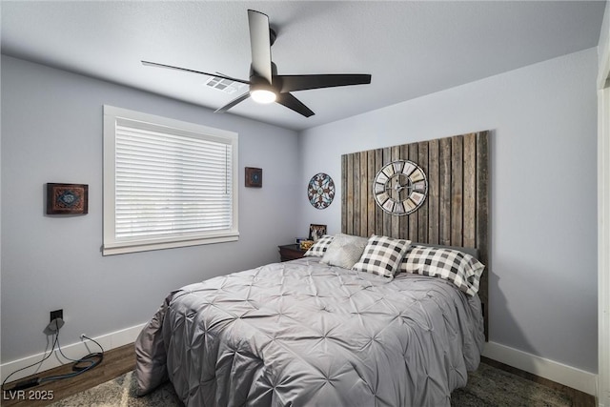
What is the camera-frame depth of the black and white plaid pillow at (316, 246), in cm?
315.6
